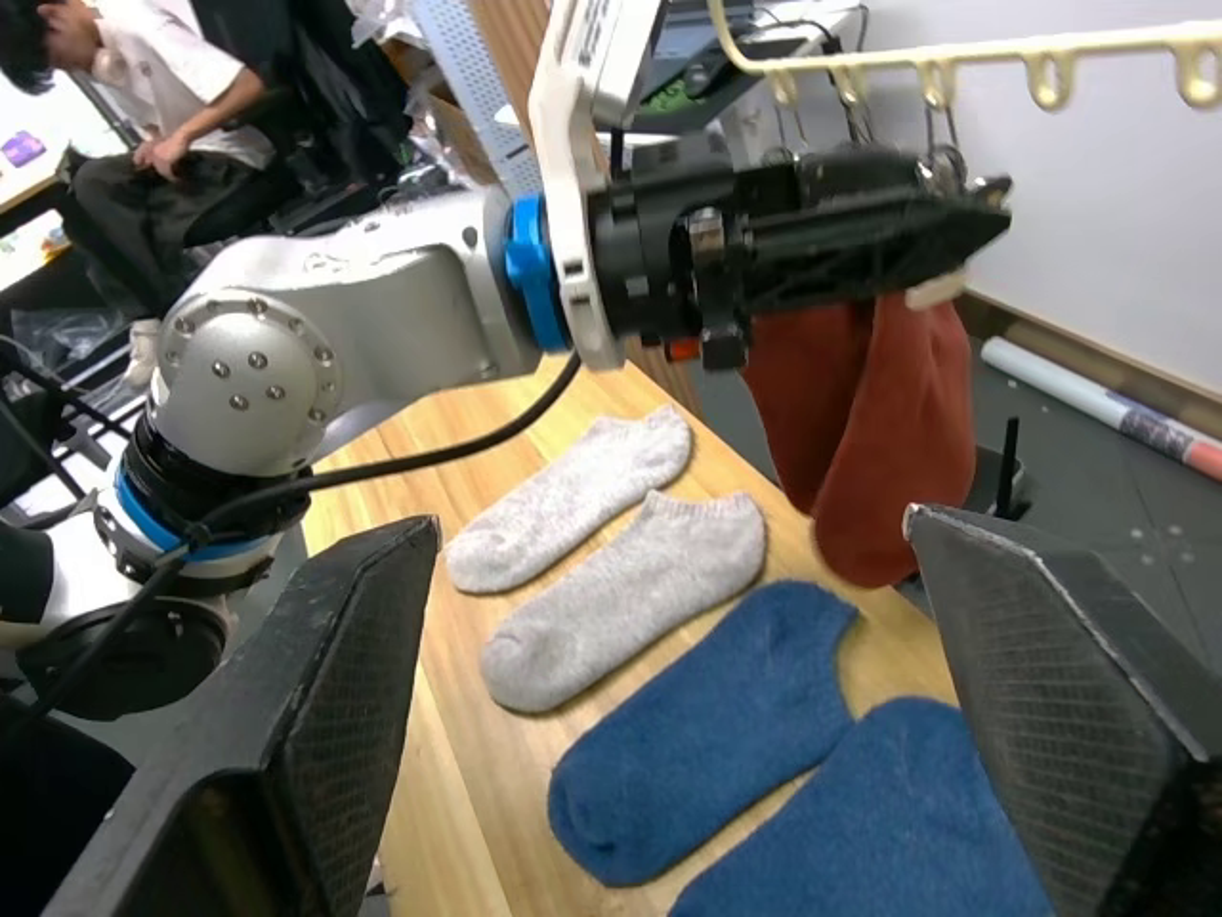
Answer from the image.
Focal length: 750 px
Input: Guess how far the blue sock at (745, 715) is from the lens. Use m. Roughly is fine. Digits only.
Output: 0.35
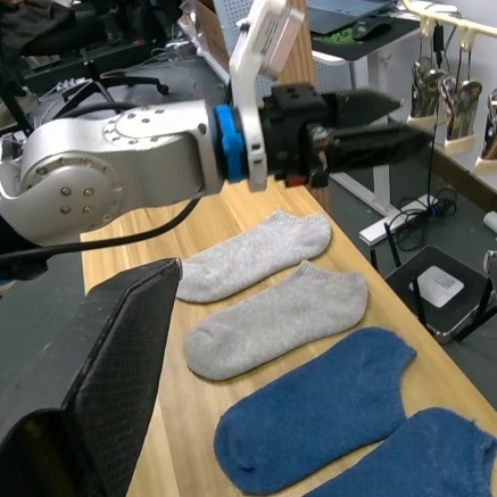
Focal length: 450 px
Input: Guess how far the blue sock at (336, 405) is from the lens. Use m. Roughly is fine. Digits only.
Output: 0.35
